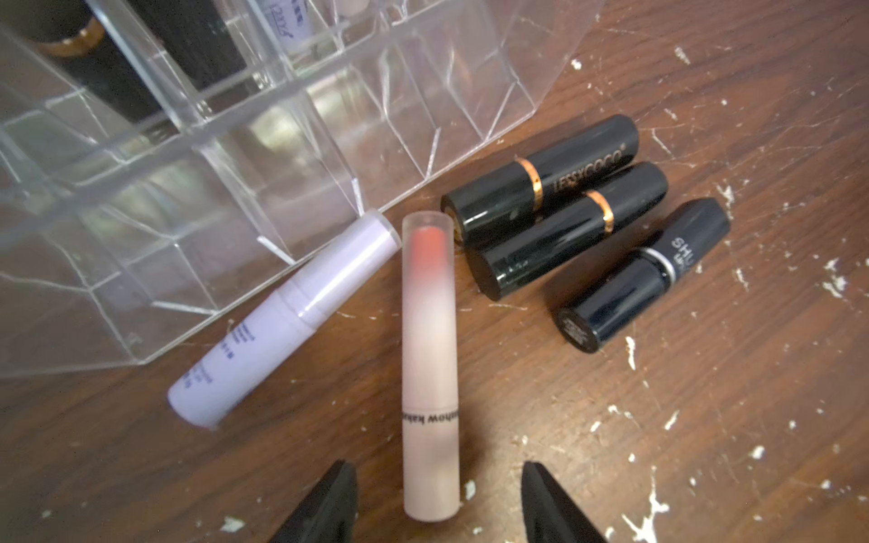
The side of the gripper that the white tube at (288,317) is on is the left.
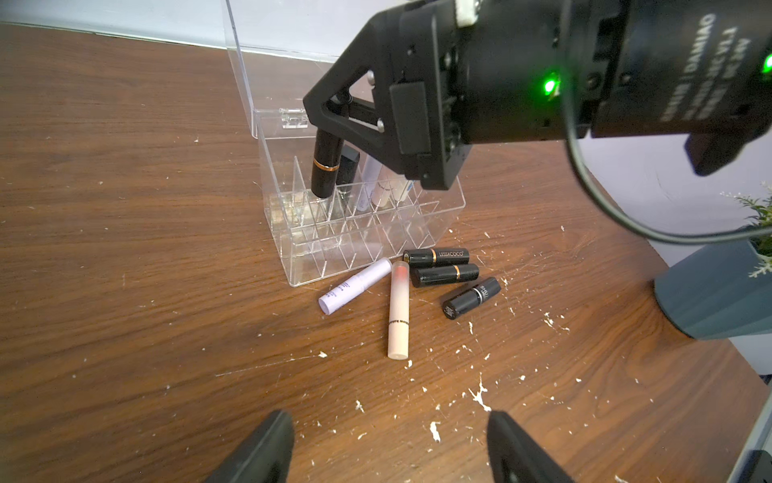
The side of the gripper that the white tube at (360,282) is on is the left.
